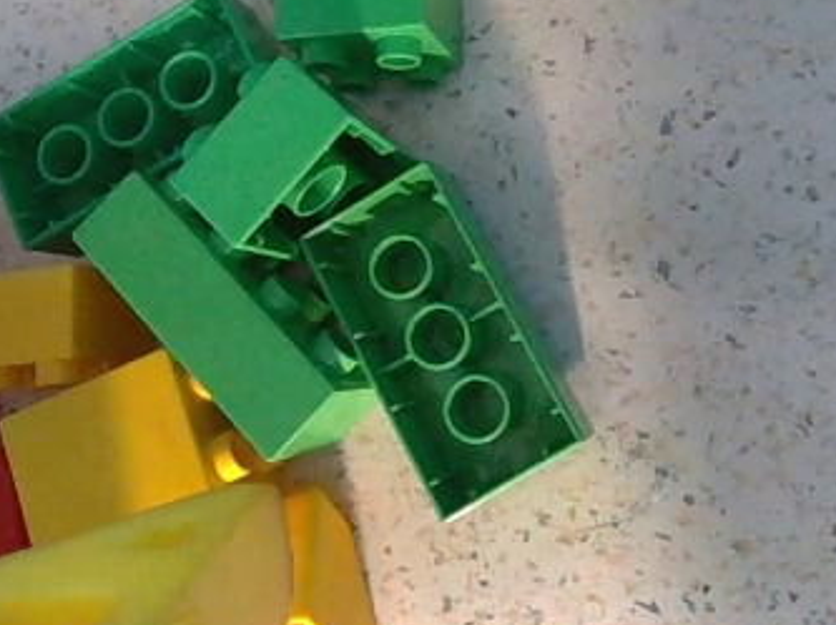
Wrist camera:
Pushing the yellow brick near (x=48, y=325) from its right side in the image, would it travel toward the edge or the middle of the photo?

the edge

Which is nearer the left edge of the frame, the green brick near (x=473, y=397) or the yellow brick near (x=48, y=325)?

the yellow brick

